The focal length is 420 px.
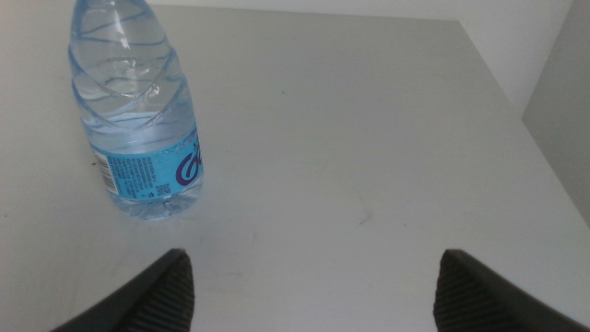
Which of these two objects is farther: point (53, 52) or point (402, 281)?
point (53, 52)

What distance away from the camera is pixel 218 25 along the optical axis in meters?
0.538

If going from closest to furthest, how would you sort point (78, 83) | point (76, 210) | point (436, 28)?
point (78, 83) → point (76, 210) → point (436, 28)

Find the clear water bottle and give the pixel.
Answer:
[137, 121]

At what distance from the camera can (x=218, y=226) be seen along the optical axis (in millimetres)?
286

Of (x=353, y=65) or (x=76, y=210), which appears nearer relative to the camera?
(x=76, y=210)

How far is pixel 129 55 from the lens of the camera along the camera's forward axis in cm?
21.7

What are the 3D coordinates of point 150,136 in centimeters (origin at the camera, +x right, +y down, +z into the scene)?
(-8.2, -1.7, 23.8)

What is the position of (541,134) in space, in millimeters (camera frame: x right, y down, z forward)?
(374, -47, 636)

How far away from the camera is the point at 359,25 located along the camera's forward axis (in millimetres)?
562

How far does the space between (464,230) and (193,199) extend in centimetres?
19.2

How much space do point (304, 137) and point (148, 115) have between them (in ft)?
0.532

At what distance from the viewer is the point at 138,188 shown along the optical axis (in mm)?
258

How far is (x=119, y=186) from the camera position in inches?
10.17

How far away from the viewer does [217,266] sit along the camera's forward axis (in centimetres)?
26.1

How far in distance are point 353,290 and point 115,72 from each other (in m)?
0.182

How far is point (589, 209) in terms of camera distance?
515 millimetres

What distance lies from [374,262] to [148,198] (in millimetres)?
150
